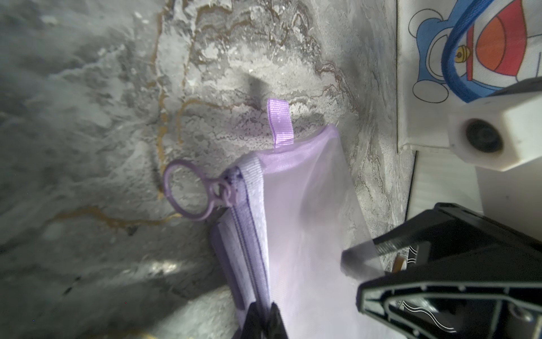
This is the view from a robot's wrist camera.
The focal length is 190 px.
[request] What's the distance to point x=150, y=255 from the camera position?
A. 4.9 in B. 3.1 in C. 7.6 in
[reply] B
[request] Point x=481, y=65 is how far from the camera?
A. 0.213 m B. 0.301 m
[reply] A
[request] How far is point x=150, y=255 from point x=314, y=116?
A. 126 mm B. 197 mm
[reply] A
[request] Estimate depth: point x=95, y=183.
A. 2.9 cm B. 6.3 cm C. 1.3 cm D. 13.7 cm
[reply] B
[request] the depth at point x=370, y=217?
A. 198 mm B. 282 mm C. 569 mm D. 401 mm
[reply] B
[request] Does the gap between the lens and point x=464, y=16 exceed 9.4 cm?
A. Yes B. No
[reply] A
